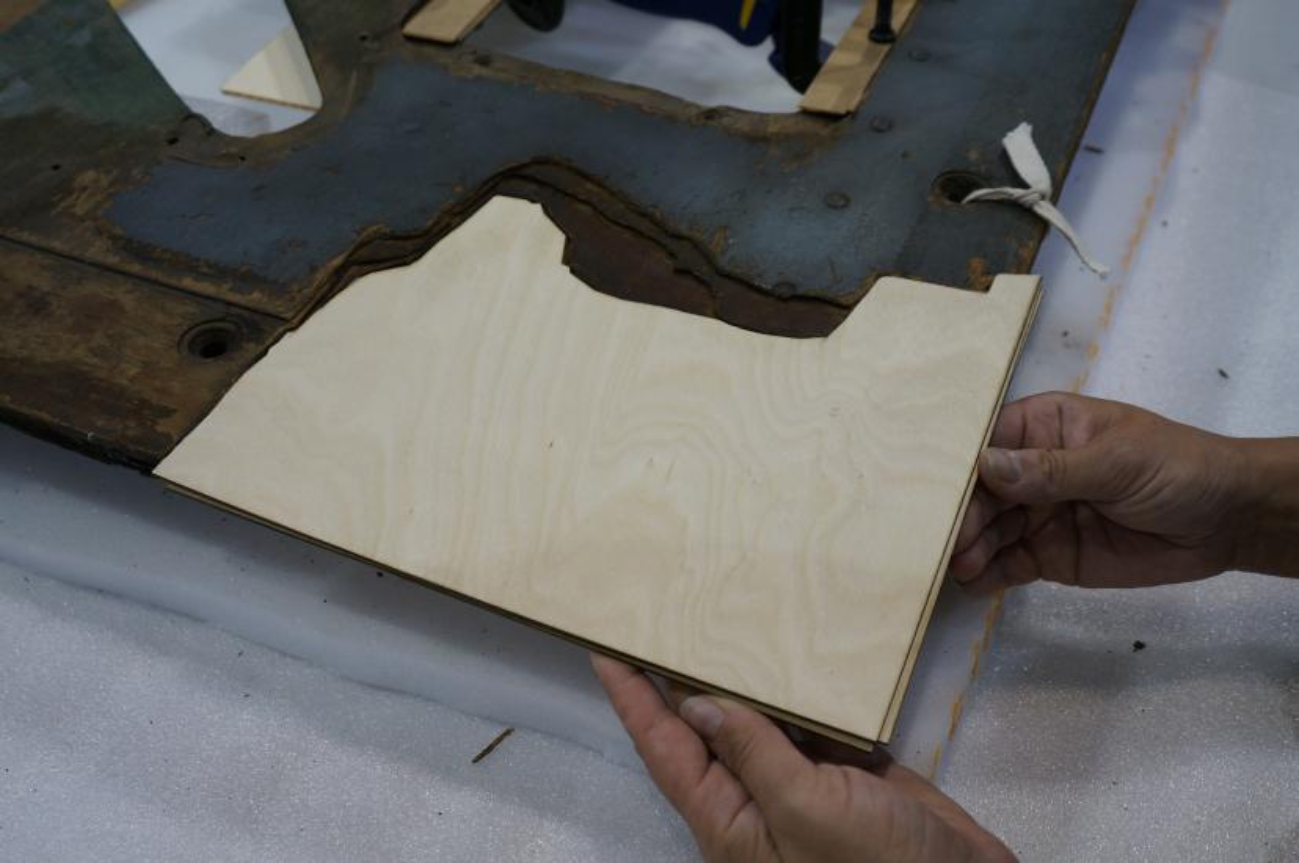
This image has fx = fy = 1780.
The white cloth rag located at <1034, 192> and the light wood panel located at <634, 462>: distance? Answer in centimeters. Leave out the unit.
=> 33.5
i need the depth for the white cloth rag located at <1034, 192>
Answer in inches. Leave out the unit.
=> 45.4
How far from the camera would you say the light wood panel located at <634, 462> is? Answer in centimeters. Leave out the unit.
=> 102.5
